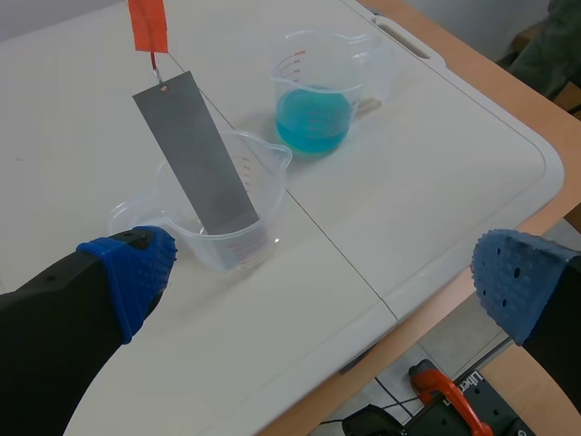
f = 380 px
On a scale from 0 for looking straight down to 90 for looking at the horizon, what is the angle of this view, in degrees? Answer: 32°
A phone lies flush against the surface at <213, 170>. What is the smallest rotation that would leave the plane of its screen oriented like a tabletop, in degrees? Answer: 55°
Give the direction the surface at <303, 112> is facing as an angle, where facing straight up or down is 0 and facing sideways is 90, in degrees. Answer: 89°
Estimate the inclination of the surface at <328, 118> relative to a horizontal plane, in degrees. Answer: 87°
